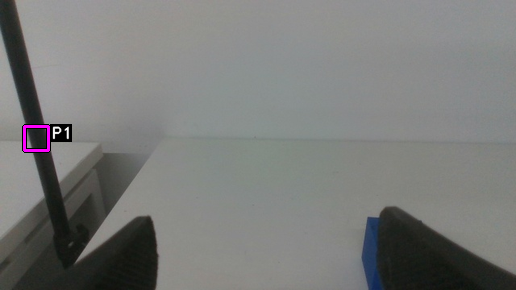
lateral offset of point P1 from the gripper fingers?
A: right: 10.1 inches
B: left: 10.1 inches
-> B
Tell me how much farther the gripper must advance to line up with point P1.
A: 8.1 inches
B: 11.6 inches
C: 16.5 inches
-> B
